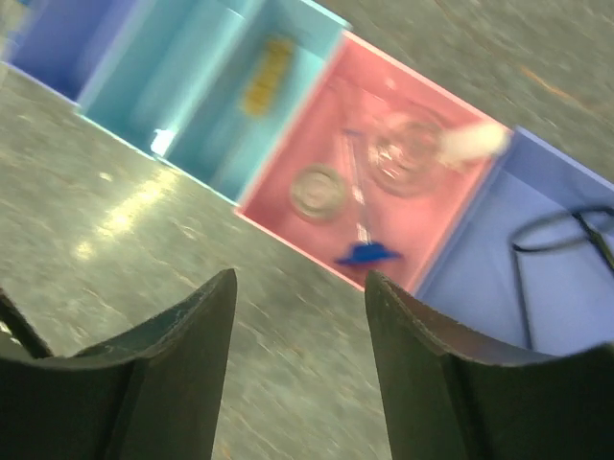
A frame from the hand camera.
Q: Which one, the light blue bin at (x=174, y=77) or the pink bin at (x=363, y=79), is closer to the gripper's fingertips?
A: The pink bin
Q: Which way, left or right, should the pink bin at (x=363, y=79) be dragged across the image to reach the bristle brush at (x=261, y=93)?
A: Left
